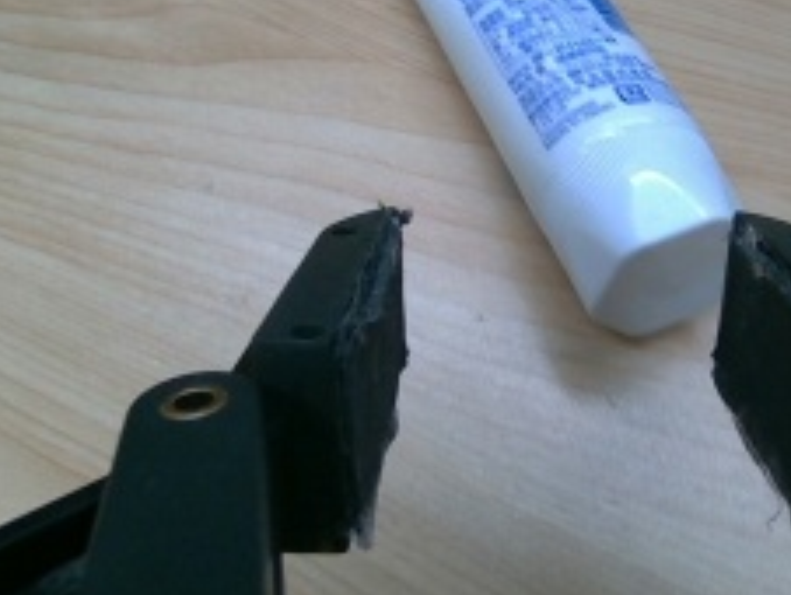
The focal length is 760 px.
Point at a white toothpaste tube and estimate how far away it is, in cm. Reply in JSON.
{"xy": [631, 197], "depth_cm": 14.1}
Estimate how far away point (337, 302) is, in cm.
8.1
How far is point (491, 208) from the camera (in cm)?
18.6
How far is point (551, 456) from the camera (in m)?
0.15
